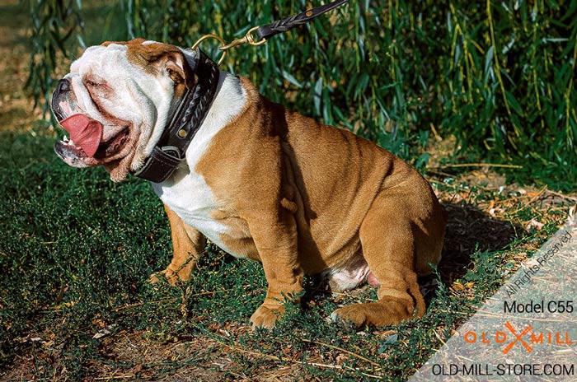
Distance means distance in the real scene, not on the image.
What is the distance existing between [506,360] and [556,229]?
1490mm

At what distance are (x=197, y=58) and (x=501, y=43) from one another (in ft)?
10.1

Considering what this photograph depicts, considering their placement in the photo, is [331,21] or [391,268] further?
[331,21]

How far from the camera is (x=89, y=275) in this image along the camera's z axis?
3539mm

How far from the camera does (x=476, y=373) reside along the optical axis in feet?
9.41

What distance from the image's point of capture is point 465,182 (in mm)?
5266

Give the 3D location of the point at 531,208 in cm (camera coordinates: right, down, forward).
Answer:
(168, 12, 459)

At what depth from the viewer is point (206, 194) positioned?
3055 millimetres

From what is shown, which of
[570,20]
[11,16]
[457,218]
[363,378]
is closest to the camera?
[363,378]

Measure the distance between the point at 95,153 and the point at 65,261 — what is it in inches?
41.0

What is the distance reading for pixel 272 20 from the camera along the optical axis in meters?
5.26

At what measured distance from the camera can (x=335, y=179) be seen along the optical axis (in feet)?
11.0

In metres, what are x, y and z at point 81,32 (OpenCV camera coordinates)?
(-1.77, -1.35, 5.63)

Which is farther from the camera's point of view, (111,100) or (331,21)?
(331,21)

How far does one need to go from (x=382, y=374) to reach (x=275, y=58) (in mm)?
3227

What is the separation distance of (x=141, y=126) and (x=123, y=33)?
3.16 meters

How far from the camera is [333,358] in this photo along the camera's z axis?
3.00 m

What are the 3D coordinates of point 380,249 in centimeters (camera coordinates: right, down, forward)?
(46, 29, 329)

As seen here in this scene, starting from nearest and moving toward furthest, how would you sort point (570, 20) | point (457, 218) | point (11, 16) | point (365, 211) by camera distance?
point (365, 211) → point (457, 218) → point (570, 20) → point (11, 16)

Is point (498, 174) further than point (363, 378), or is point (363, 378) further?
point (498, 174)

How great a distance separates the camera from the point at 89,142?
2936 millimetres

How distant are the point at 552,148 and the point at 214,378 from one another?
11.1 feet

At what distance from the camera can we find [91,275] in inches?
140
